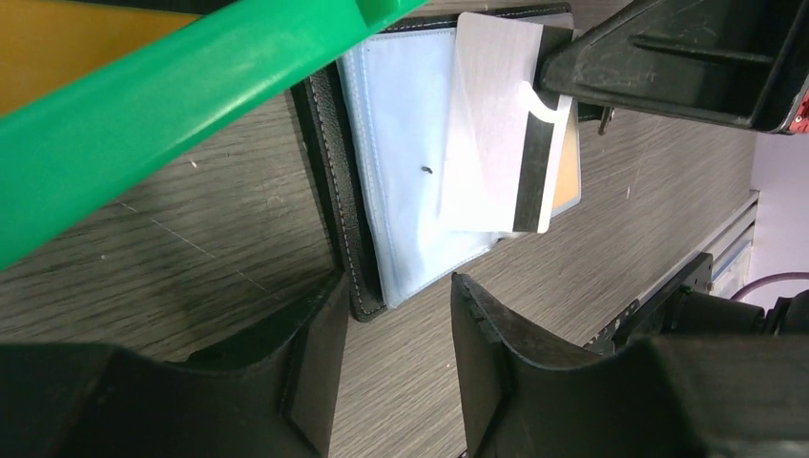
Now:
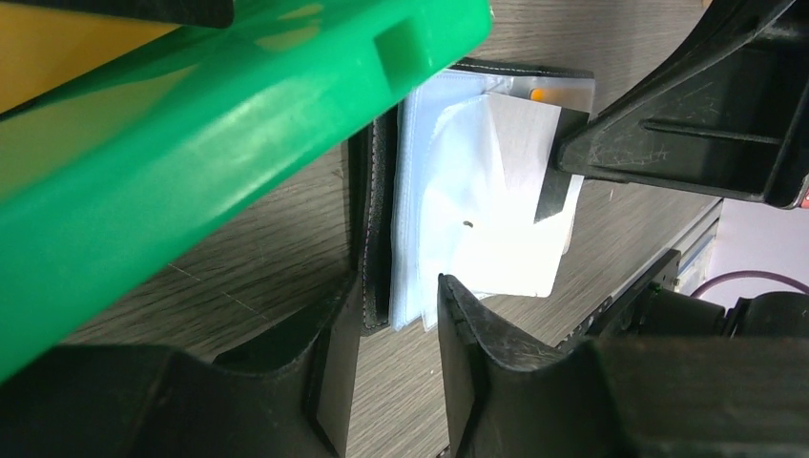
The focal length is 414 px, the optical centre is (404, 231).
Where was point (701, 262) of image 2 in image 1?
[738, 268]
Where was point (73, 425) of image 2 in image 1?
on the gripper
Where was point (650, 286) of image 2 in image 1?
[680, 289]
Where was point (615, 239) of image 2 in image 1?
[637, 239]
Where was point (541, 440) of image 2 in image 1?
on the gripper
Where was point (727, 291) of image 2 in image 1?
[767, 293]
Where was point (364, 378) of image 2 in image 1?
[378, 367]
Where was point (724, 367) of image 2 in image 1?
on the gripper
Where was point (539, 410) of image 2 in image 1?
on the gripper
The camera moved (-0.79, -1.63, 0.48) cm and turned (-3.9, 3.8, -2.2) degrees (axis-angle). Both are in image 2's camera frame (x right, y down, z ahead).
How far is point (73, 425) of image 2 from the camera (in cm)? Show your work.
In image 1: it moves with the camera, so can't triangulate
Depth ≈ 3.0 cm
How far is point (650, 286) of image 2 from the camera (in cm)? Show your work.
In image 1: (680, 289)
Lens distortion: small
Without the rotation = (680, 289) rotated by (3.9, -3.8, 2.2) degrees = (638, 268)
Parallax in y = 268 − 286 = -18 px
Pixels from centre = 268 − 231 = 37 px
Depth = (focal length × move down − pixels from centre × move ahead) / parallax = (414 × (-1.63) − 37 × 0.48) / (-18) = (-674.82 − 17.76) / (-18) = -692.58 / (-18) = 38.5 cm
